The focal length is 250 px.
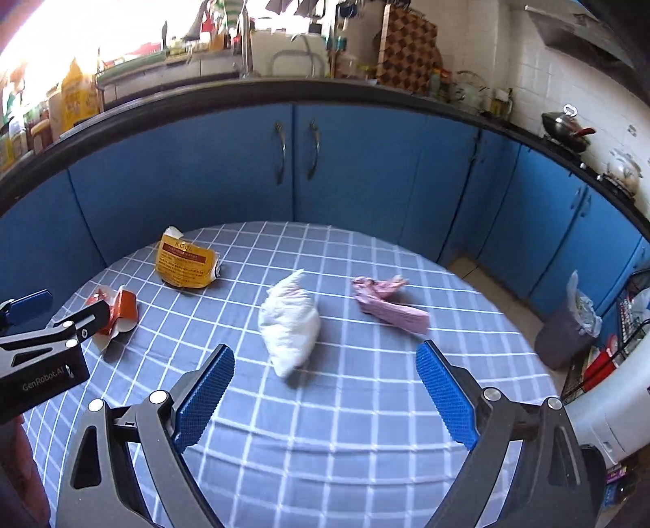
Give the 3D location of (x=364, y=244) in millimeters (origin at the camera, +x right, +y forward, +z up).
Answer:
(46, 288, 36)

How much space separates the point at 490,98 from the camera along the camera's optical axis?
94.3 cm

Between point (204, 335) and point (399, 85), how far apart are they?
1.15 meters

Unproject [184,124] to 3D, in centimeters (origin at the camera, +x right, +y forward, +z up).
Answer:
(-20.0, 26.5, 21.5)

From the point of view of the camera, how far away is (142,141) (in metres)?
0.24

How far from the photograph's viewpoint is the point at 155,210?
12.39 inches

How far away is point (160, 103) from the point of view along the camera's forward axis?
0.23 meters

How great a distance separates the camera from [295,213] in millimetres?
490

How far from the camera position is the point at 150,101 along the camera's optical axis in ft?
0.72

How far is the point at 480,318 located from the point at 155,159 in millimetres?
457

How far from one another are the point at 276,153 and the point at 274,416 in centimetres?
38.6

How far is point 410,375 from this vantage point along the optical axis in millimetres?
174

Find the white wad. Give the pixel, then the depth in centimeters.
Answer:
(289, 321), 17.3 centimeters

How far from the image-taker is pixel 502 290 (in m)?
1.13

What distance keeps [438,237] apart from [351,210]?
22.18 inches

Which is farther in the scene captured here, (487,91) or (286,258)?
(487,91)

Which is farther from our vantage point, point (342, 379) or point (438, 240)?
point (438, 240)

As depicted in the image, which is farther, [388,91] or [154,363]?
[388,91]
